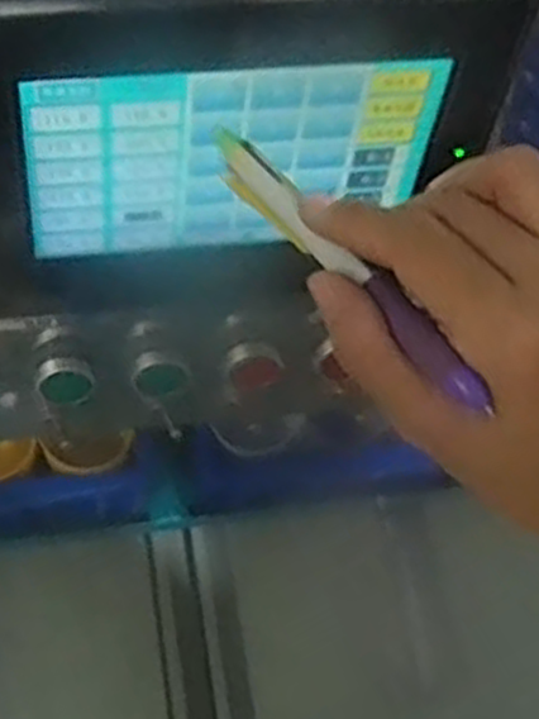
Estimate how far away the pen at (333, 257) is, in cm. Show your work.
Opposite edges: (215, 138), (493, 408)
Actual size across the line of sight ≈ 12.5 cm
Size in pixels = √((493 − 215)² + (408 − 138)²) = 388 px
Focal length ≈ 950 px
Distance = focal length × actual size / size in pixels = 950 × 12.5 / 388 = 30.6 cm
